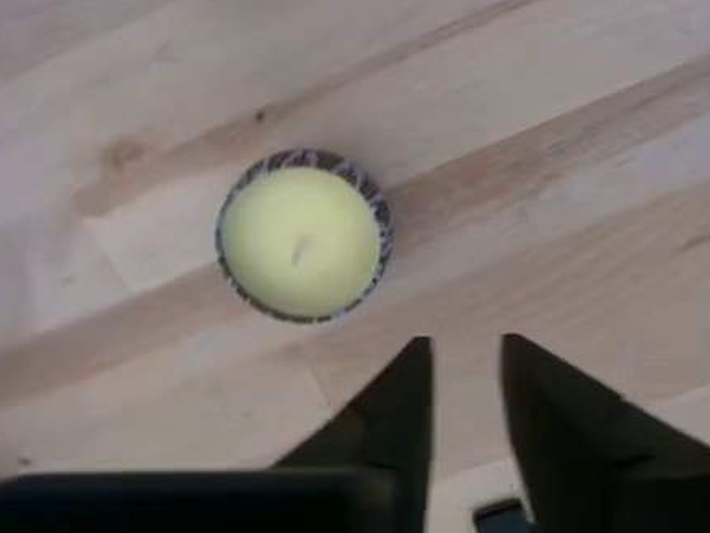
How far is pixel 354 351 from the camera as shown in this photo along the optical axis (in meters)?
0.239

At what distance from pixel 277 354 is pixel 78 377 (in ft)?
0.313

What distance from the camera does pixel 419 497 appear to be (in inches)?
2.83

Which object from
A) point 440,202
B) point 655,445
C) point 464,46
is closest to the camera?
point 655,445

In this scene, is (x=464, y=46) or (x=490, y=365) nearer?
(x=464, y=46)

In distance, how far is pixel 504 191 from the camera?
0.208 metres

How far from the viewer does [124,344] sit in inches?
9.87

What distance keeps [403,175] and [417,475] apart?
0.156m

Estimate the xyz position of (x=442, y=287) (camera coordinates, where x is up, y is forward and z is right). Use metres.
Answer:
(-0.009, 0.224, 0.038)

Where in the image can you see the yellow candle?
(302, 242)

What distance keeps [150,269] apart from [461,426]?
0.514 ft

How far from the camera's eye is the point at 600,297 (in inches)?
8.57

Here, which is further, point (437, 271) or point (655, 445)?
point (437, 271)

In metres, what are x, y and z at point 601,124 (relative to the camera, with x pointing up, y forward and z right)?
(0.055, 0.195, 0.096)

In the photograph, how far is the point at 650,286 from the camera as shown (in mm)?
213

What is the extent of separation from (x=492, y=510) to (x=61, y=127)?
260mm

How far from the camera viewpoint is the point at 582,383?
7.7 centimetres

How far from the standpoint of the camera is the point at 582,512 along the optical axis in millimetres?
63
